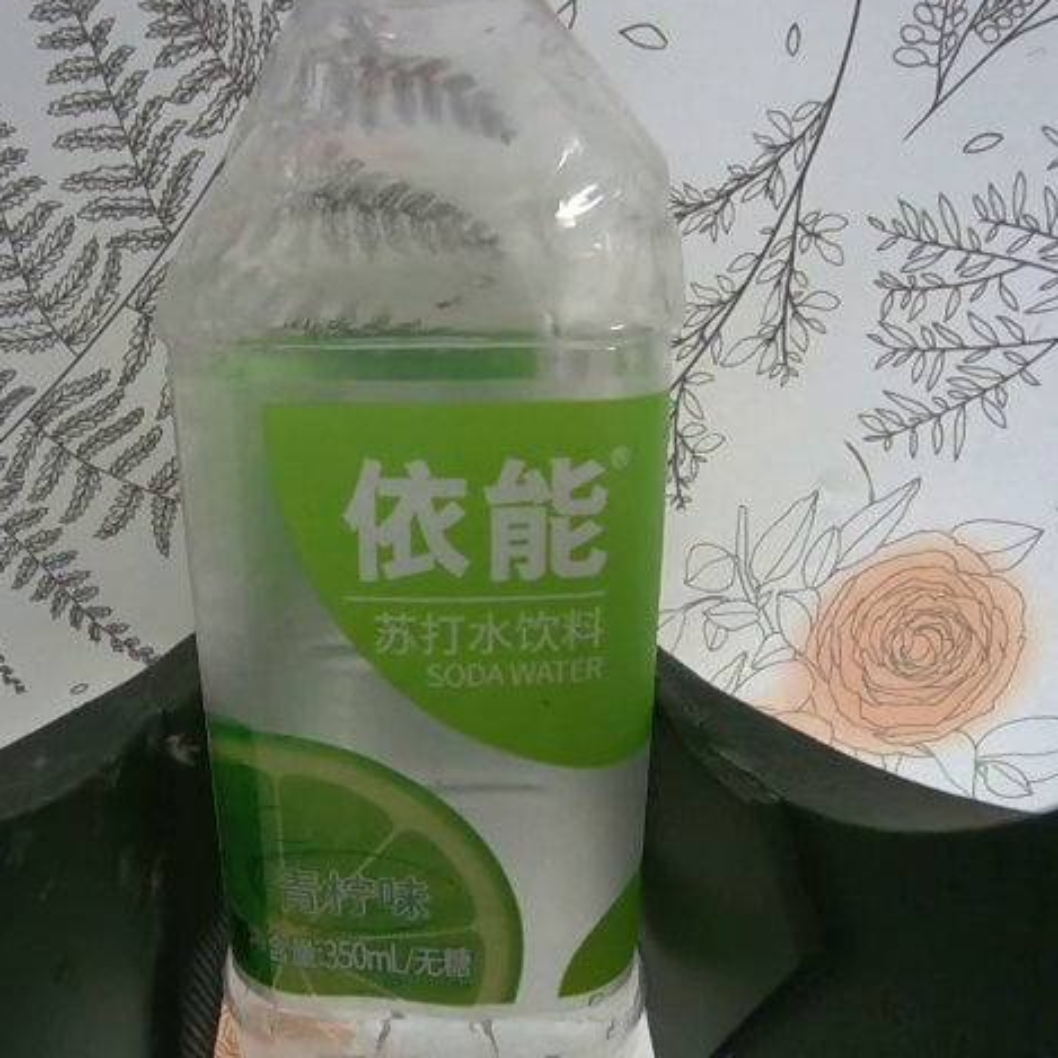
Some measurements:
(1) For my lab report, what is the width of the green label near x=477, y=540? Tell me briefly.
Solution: The green label near x=477, y=540: about 37 millimeters.
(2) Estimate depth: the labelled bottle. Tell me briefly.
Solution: Somewhere near 82 millimeters.
